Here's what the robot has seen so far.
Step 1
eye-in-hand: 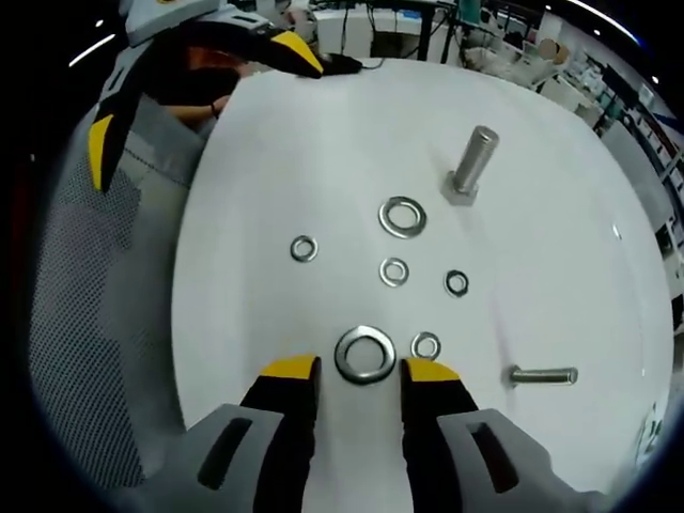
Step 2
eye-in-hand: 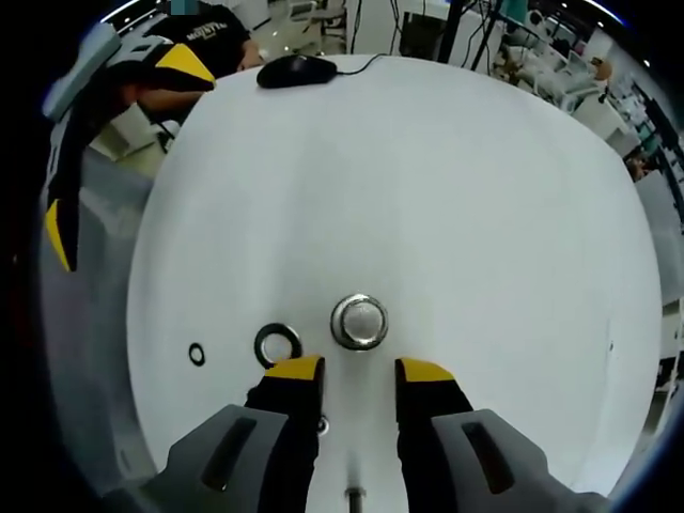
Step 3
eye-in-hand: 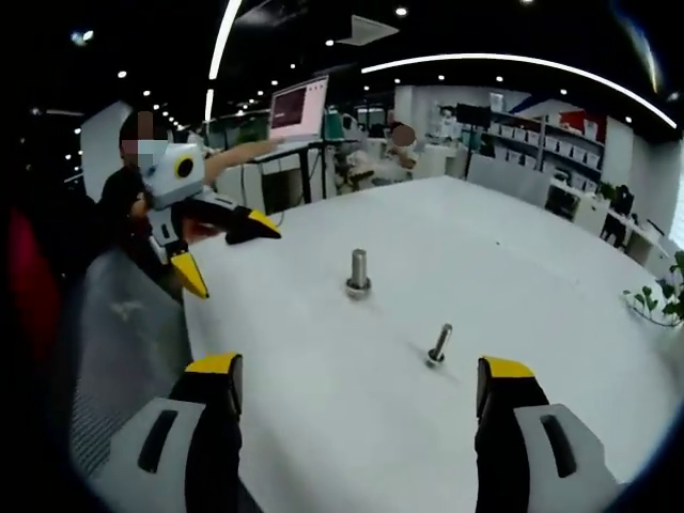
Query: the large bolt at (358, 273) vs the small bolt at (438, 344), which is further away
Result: large bolt
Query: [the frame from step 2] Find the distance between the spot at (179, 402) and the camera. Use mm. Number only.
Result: 127
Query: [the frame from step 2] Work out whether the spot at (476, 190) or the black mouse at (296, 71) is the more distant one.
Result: black mouse at (296, 71)
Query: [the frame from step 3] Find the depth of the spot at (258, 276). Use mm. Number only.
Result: 359
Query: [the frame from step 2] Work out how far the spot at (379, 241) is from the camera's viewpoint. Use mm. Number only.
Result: 163
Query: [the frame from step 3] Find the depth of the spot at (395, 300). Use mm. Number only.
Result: 304
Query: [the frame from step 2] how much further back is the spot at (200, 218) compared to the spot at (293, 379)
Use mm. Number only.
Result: 93
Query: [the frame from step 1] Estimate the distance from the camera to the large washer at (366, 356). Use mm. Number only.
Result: 124
